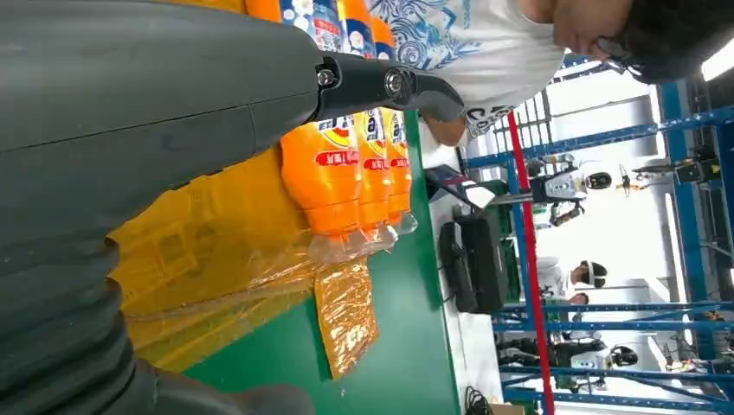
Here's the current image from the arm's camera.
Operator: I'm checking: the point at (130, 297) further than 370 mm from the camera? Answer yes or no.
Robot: No.
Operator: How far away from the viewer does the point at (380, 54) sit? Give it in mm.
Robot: 467 mm.
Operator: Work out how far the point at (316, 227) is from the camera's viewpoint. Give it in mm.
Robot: 354 mm.
